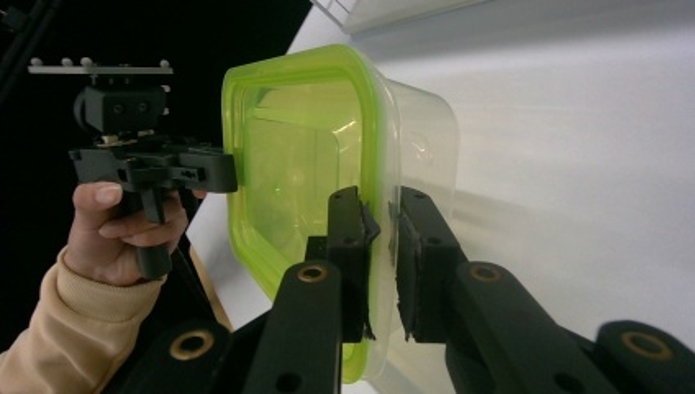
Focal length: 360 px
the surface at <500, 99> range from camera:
0.20 m
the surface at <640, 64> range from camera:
0.15 m
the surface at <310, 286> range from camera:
0.06 m
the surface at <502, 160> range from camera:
0.18 m
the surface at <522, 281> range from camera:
0.15 m
